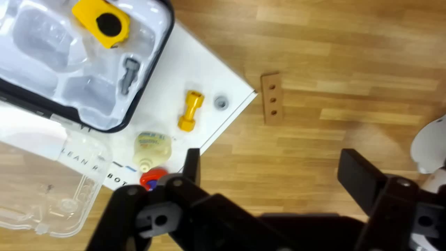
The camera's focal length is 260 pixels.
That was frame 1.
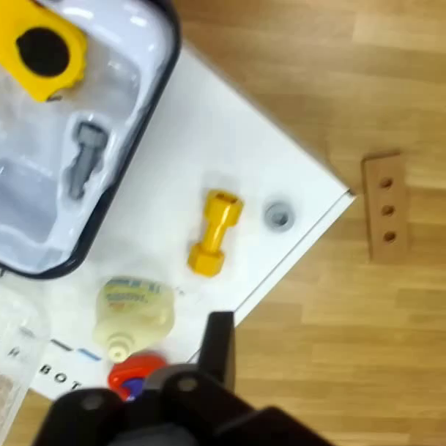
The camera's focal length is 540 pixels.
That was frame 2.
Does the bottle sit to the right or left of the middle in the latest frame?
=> left
